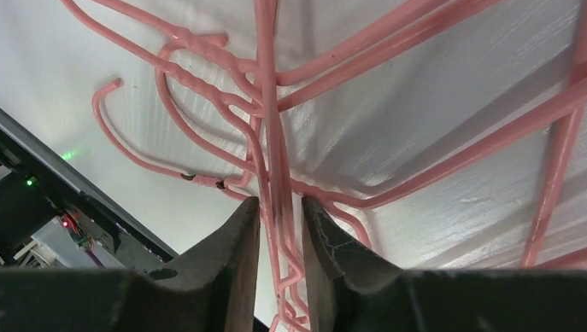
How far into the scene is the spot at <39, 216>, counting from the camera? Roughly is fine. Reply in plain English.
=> Relative to the camera, the spot at <39, 216> sits at a depth of 365 millimeters.
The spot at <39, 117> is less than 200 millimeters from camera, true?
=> no
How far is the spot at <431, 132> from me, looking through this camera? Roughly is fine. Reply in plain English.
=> The z-distance from the camera to the spot at <431, 132> is 110 millimeters.
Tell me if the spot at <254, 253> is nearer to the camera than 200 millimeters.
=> yes
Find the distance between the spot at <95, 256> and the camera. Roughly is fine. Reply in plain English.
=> Relative to the camera, the spot at <95, 256> sits at a depth of 475 millimeters.
